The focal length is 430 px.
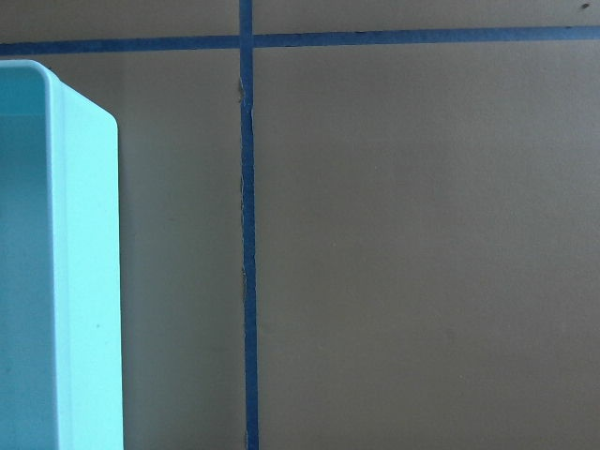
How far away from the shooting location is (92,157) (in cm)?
30.0

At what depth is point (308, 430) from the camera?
1.166 ft

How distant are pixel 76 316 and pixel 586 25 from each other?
426 mm

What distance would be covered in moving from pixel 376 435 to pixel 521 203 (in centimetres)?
22.0

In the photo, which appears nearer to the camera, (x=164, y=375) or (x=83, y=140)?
(x=83, y=140)

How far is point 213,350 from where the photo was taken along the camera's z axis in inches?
14.00

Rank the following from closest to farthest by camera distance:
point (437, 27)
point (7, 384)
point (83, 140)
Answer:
point (83, 140), point (437, 27), point (7, 384)

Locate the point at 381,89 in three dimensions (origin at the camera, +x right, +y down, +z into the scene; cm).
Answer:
(6.3, -10.6, 34.2)

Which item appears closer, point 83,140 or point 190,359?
point 83,140

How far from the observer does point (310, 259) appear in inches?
13.78

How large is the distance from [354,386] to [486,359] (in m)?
0.108

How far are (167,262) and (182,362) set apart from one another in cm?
8.3

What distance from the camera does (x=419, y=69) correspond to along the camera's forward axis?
34.0 centimetres

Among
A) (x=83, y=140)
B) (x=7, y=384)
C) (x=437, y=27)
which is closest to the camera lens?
(x=83, y=140)

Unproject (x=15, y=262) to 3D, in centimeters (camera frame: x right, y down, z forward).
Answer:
(-23.5, 3.2, 35.5)

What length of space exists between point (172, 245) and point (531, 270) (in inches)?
11.33

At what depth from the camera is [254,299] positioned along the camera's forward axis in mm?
353

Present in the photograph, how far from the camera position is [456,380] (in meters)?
0.350

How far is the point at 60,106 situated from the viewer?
0.255 meters

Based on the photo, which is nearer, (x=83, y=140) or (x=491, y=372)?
(x=83, y=140)

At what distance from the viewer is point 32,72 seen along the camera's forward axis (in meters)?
0.248

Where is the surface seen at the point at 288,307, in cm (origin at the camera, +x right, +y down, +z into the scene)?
(-1.0, 6.8, 35.2)
